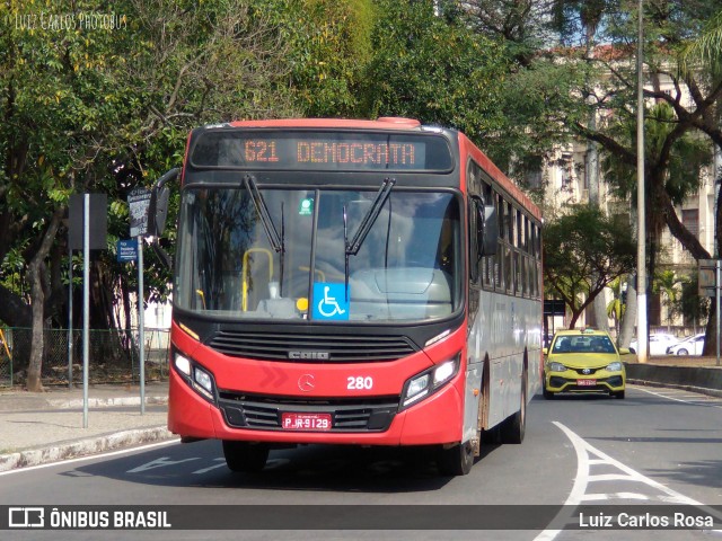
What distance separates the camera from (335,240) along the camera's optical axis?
1180 cm

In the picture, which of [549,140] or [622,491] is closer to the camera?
[622,491]

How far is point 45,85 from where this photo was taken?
24.1 m

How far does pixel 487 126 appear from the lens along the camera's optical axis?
1443 inches

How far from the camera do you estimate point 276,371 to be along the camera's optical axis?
11484mm

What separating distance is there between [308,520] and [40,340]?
1867cm

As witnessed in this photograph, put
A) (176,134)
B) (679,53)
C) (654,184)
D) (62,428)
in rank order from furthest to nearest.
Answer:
1. (654,184)
2. (679,53)
3. (176,134)
4. (62,428)

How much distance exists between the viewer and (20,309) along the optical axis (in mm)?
34312

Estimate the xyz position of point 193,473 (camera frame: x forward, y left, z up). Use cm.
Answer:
(1342, 168, -205)

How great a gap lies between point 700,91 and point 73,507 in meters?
37.1

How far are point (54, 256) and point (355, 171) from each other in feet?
77.7

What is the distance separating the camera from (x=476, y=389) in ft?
42.2

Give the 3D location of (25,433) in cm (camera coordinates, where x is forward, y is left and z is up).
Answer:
(1711, 430, -209)

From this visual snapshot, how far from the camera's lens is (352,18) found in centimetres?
3541

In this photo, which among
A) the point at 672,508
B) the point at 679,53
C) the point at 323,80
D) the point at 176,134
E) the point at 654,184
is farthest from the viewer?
the point at 654,184

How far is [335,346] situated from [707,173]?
52044 millimetres

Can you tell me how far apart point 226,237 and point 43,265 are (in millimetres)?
18151

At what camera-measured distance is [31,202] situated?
29.2 m

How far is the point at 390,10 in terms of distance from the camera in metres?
37.8

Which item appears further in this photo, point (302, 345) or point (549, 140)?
point (549, 140)

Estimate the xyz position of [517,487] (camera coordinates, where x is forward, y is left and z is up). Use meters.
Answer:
(12.26, -1.44, -1.99)

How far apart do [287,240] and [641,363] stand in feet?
109

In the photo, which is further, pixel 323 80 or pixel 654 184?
pixel 654 184
